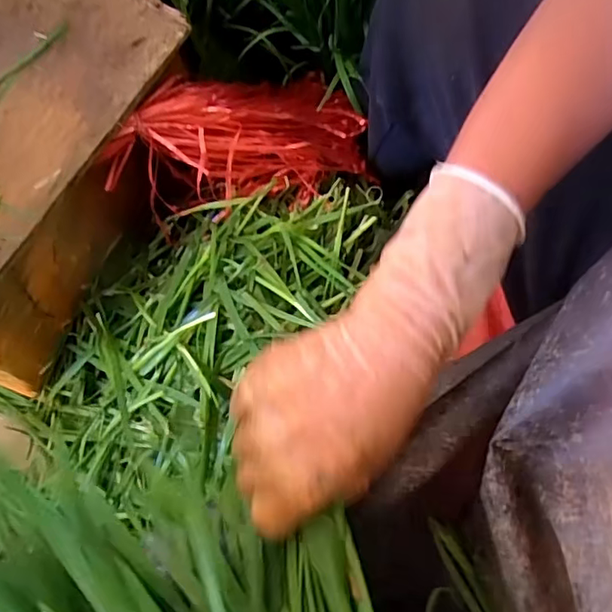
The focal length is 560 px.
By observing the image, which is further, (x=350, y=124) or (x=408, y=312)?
(x=350, y=124)

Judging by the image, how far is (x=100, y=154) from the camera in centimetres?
59.4

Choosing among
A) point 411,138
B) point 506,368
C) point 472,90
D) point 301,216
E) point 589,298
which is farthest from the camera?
point 301,216

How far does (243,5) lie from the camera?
2.271 feet

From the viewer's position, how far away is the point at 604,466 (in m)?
0.247

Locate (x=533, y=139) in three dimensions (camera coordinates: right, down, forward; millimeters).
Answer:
(132, -96, 323)

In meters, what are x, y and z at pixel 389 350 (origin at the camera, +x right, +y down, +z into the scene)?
(0.040, 0.022, 0.272)

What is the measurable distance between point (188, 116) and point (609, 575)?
579 millimetres

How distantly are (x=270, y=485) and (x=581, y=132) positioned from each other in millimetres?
260

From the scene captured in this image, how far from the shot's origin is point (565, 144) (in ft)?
1.058

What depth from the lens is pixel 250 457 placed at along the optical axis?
0.913 ft

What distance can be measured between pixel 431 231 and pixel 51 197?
0.435 m

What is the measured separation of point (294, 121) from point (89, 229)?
289 mm

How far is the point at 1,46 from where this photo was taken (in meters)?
0.651

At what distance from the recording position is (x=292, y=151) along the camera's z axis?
65.2cm

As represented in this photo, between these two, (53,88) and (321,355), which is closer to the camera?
(321,355)

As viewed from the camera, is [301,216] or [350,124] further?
[350,124]

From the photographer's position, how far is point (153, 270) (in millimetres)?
706

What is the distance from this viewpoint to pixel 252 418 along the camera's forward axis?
0.908ft

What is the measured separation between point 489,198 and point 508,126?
67mm

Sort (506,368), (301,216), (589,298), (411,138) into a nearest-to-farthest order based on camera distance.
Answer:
(589,298)
(506,368)
(411,138)
(301,216)

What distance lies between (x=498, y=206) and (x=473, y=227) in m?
0.018

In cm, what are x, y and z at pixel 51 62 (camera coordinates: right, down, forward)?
(-27.9, -26.7, 61.5)
